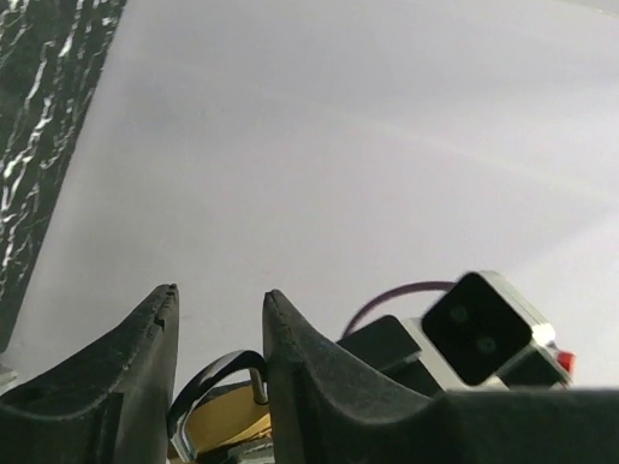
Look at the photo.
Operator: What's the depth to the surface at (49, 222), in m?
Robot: 0.679 metres
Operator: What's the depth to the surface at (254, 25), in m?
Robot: 0.744 metres
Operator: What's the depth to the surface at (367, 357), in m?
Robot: 0.226 metres
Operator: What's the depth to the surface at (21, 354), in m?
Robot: 0.695 metres
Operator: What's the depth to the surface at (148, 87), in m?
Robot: 0.729 metres
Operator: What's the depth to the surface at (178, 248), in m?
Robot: 0.716 metres
